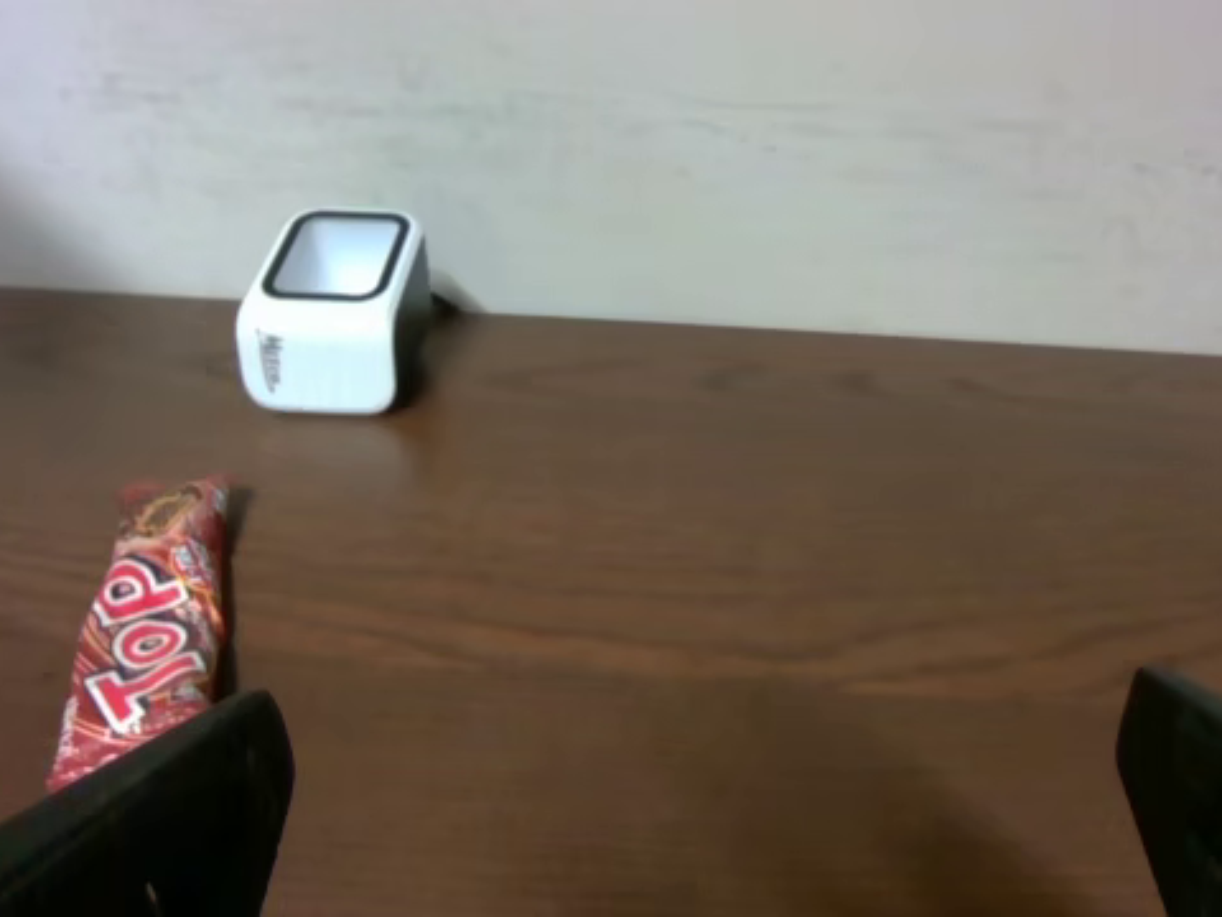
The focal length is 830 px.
In a camera frame with z pointing forward, is the z-offset from the red snack packet at (154,625) to the white barcode scanner positive or negative?
Answer:
positive
Which side should I shove the white barcode scanner from, left or right, so it slides out of the frame across the closer side edge?
Answer:
right
If the photo is cropped starting at the upper edge, would the white barcode scanner be removed before the red snack packet at (154,625)?
Answer:
yes
If the lens is focused on the white barcode scanner, should I tell the photographer to turn the focus farther or nearer to sharpen the red snack packet at (154,625)?
Answer:
nearer
